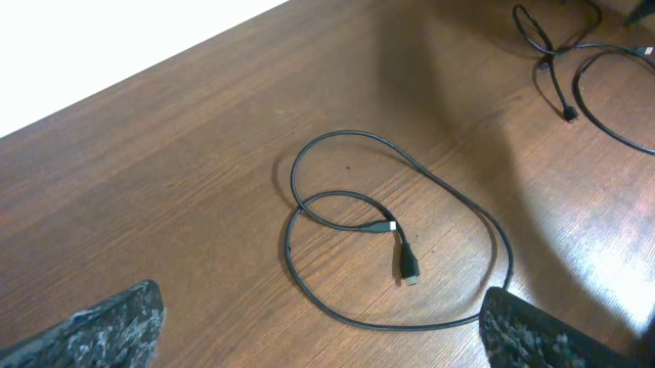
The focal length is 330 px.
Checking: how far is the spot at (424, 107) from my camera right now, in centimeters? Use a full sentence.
The camera sees the spot at (424, 107) at a depth of 52.7 cm.
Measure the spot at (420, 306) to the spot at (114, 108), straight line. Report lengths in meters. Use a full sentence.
The Euclidean distance from the spot at (420, 306) to the spot at (114, 108) measures 0.504 m.
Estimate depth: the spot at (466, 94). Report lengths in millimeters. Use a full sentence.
The z-distance from the camera to the spot at (466, 94) is 547 mm.
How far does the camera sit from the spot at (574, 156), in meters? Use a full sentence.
Along the camera's viewing axis, the spot at (574, 156) is 0.504 m out.
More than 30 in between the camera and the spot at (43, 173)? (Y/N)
N
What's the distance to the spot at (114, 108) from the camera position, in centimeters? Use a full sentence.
From where the picture was taken, the spot at (114, 108) is about 48.6 cm away.
